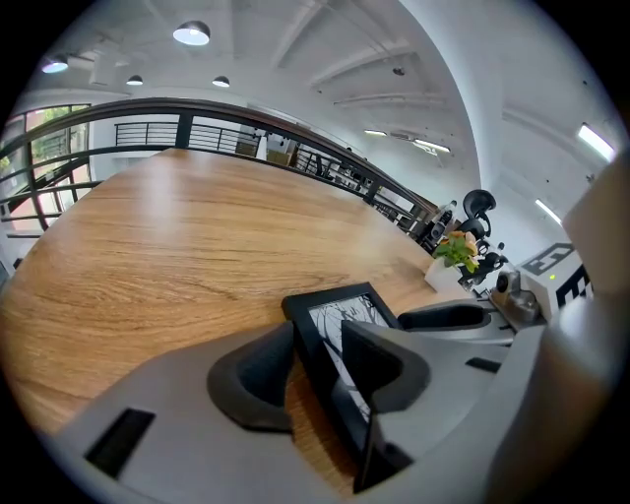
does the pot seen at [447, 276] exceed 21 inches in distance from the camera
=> Nope.
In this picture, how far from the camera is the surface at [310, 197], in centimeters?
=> 42.3
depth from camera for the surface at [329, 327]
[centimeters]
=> 11.2
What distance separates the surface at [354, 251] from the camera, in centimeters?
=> 25.9
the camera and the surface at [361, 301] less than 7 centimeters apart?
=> Nope.
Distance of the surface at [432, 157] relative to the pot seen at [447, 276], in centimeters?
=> 572.8
